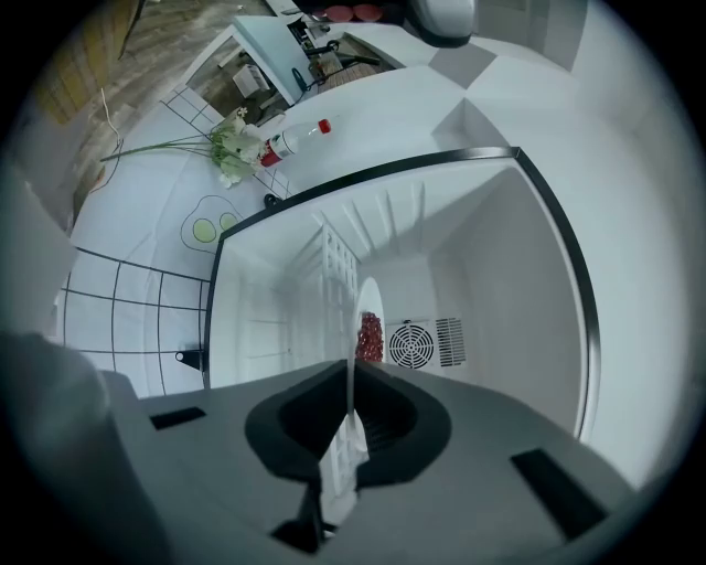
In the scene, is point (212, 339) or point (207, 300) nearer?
point (212, 339)

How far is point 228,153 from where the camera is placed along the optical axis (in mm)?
219

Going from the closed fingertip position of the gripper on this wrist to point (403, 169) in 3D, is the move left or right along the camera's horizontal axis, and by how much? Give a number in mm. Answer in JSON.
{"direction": "right", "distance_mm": 58}

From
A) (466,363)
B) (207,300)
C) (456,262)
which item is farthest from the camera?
(456,262)

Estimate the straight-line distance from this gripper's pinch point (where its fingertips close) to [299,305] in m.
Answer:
0.267

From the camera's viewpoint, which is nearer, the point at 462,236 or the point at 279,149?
the point at 462,236

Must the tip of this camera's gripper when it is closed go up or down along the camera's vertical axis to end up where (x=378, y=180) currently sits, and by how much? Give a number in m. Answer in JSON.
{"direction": "up", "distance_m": 0.156}

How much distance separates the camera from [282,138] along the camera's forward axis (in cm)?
28.9

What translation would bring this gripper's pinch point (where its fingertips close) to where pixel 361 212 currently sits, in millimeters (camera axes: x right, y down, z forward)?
(17, -136, 88)

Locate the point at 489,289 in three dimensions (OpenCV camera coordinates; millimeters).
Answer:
(207, 14, 212)

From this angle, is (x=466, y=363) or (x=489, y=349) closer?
(x=489, y=349)

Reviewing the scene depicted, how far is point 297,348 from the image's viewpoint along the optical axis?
1.062 ft

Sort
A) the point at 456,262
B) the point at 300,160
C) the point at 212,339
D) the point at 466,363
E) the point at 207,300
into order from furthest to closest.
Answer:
the point at 300,160 → the point at 456,262 → the point at 466,363 → the point at 207,300 → the point at 212,339

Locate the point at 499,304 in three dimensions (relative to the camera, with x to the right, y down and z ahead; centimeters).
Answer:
(20.6, 3.4, 19.0)

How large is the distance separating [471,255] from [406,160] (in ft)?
0.641

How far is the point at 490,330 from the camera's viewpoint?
21.5 centimetres

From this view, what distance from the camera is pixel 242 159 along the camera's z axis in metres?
0.238

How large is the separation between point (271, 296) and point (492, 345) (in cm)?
39.5

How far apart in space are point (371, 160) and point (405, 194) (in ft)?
1.898

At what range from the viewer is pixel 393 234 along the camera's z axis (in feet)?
0.804

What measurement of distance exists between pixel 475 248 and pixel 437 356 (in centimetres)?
19.6

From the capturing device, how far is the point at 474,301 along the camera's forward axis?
0.848ft

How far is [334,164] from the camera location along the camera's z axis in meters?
0.596

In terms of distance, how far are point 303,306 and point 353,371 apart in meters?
0.271

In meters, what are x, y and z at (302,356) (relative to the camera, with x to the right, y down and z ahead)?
(-0.103, 0.158, 0.317)

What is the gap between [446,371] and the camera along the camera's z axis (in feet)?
0.825

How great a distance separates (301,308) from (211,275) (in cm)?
18.7
